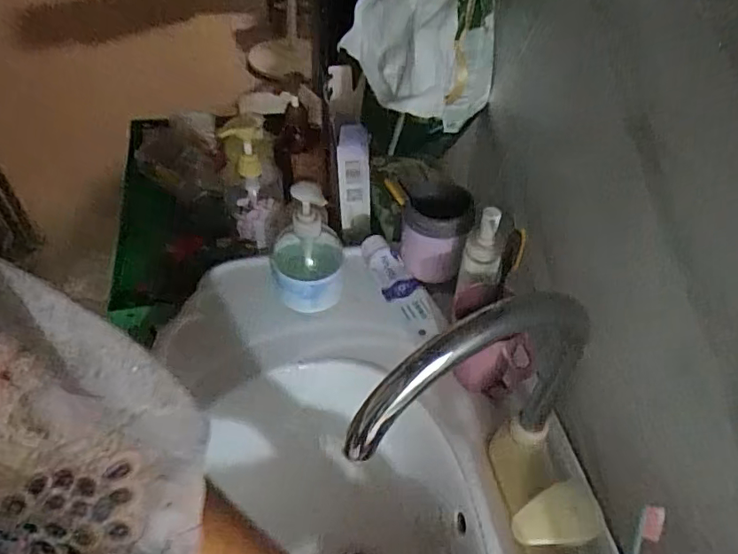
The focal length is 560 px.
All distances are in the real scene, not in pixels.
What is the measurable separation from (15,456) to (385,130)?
509 mm

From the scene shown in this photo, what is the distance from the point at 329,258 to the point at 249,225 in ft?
0.448

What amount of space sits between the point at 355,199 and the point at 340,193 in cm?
2.4

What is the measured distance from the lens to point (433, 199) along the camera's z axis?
703mm

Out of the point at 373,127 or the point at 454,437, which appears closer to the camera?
the point at 454,437

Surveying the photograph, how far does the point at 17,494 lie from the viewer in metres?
0.271

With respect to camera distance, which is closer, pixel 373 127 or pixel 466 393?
pixel 466 393

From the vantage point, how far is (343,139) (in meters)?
0.737

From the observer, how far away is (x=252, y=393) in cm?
65.3

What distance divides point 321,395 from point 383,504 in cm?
14.9

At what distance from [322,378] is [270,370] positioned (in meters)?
0.061

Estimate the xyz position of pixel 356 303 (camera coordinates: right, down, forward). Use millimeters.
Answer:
(-14, 34, 724)

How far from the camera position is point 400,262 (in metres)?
0.725

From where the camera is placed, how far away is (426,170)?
72.4 cm

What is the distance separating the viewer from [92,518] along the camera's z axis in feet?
1.000

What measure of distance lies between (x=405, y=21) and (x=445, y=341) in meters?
0.356

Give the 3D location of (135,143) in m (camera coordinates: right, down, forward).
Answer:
(-0.411, -0.237, 1.026)

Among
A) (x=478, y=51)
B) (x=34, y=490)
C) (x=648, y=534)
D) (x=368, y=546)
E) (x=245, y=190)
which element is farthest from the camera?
(x=245, y=190)

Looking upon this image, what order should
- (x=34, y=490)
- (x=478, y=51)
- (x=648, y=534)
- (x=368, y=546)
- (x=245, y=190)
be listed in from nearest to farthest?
(x=34, y=490) → (x=648, y=534) → (x=478, y=51) → (x=368, y=546) → (x=245, y=190)

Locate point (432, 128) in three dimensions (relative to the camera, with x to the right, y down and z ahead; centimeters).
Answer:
(7.5, -17.2, 64.1)

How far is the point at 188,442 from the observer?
1.093 feet

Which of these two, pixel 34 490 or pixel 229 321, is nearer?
pixel 34 490

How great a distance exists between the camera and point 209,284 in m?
0.713
